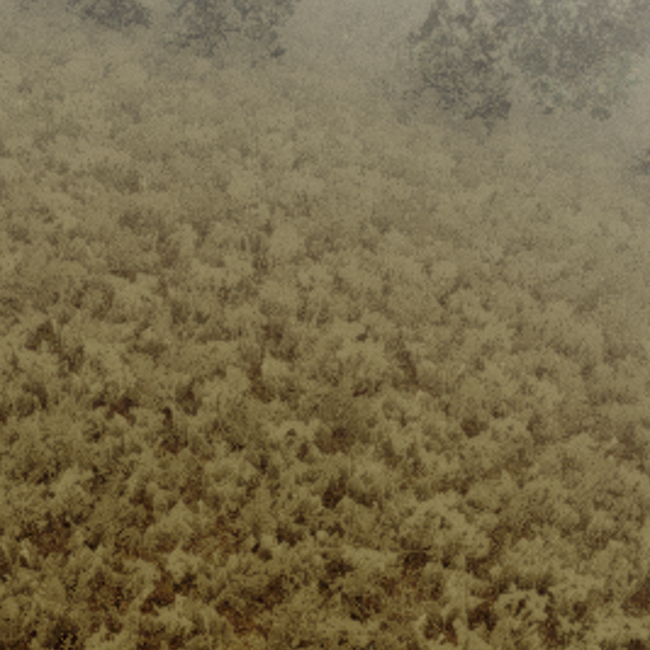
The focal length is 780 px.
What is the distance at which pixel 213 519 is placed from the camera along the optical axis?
26.3 ft

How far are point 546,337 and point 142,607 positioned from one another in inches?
271

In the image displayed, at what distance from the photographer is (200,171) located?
13.5m

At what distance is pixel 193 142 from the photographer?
47.9 ft

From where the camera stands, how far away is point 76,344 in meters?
9.61

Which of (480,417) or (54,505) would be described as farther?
(480,417)

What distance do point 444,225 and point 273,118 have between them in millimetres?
4490

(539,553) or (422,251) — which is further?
(422,251)

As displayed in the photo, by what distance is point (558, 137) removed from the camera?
1891cm

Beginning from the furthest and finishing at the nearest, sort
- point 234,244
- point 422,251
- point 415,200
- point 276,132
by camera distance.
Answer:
point 276,132, point 415,200, point 422,251, point 234,244

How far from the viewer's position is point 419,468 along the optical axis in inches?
361

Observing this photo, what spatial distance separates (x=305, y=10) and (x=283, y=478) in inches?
754

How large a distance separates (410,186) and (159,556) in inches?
339

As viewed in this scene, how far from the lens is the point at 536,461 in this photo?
9446mm

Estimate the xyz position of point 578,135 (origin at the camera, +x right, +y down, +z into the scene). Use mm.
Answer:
(6684, -4953, 19702)

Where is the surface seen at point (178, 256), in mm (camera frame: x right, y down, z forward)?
(-2046, -986, 11808)

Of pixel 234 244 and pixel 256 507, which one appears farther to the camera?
pixel 234 244

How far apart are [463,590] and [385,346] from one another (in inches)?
167

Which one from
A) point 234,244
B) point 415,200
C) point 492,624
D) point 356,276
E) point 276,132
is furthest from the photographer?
point 276,132

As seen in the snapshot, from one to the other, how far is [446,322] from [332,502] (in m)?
3.99

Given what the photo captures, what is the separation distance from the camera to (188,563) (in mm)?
7444

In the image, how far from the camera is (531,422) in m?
10.3

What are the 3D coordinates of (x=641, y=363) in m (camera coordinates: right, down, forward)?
(5.10, 0.63, 11.89)
